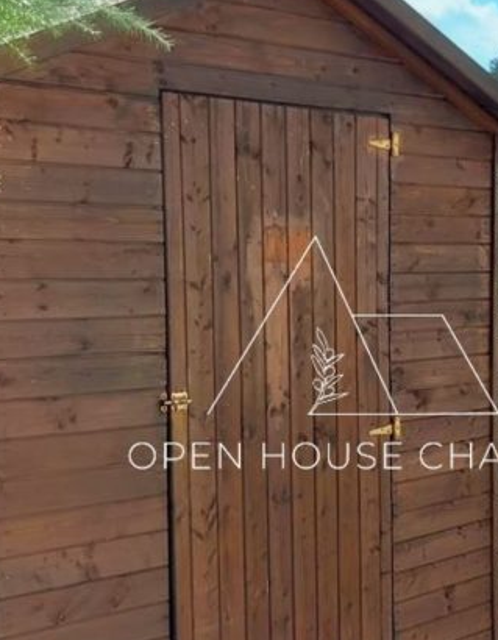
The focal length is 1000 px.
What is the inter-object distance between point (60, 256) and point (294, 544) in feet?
4.36

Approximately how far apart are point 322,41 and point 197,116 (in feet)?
2.14

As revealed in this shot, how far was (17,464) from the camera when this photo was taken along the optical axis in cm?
289

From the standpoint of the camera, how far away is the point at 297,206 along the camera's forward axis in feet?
11.5

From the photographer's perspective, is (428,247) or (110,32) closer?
(110,32)

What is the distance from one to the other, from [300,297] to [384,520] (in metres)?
0.96

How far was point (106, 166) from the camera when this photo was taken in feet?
10.1

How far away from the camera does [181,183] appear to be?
10.5ft

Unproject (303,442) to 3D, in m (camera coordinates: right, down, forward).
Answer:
(0.20, 0.43, 3.55)

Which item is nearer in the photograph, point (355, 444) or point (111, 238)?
point (111, 238)

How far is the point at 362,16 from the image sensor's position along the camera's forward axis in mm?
3671

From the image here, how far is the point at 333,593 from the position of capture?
12.0 ft

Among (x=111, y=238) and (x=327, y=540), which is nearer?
(x=111, y=238)

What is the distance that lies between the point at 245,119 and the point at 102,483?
4.19 ft

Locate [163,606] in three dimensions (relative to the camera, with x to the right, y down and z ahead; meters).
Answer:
(-0.26, 0.90, 3.21)

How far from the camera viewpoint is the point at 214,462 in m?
3.31

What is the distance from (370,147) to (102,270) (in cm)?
121

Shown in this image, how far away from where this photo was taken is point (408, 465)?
3892 millimetres

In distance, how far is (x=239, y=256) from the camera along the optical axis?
3354 millimetres

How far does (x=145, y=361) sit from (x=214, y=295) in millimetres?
326

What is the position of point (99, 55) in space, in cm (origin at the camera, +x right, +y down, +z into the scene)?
(-44, -79, 304)
